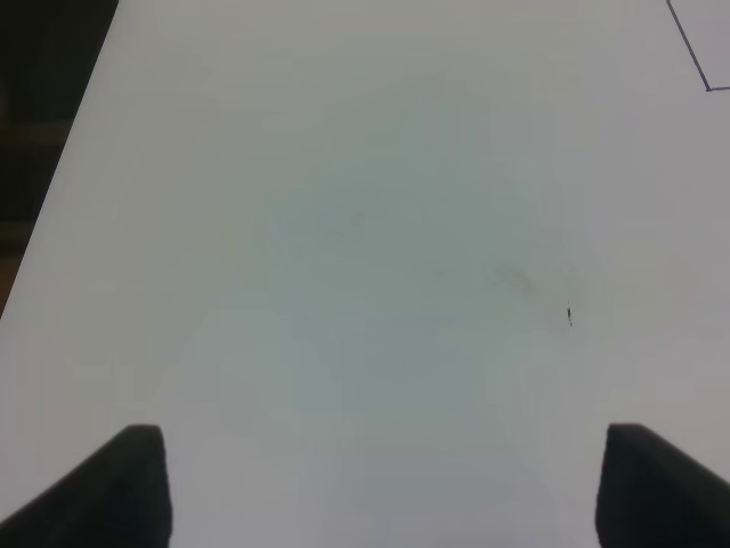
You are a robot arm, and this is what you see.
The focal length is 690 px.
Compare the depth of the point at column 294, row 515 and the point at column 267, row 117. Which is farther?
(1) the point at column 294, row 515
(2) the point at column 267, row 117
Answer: (2) the point at column 267, row 117
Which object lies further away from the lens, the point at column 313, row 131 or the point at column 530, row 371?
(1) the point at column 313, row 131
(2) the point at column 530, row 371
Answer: (1) the point at column 313, row 131
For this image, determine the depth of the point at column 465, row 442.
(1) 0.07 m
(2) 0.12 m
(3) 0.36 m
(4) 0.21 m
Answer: (3) 0.36 m
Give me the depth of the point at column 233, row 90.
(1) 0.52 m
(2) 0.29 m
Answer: (1) 0.52 m
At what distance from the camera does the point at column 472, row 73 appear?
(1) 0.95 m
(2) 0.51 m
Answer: (2) 0.51 m
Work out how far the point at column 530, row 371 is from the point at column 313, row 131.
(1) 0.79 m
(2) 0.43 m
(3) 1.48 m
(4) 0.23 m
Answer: (4) 0.23 m
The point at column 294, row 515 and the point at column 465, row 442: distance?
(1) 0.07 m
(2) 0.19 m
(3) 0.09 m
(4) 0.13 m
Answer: (3) 0.09 m
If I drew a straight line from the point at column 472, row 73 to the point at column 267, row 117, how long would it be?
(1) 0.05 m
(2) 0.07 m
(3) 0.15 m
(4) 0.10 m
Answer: (3) 0.15 m
